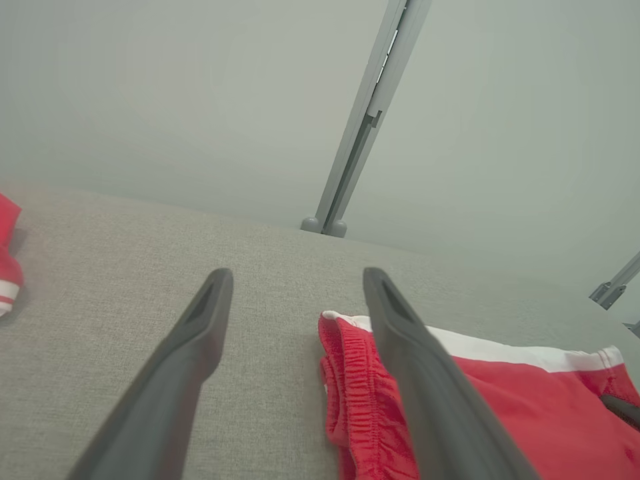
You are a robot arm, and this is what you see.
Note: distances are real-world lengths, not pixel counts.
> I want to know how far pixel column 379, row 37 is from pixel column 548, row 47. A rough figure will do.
Approximately 35 cm.
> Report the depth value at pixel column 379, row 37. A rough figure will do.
Estimated at 60 cm.
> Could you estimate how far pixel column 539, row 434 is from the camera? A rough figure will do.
Pixel column 539, row 434 sits about 24 cm away.
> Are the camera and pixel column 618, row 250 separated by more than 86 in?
no
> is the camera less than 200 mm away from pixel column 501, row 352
no
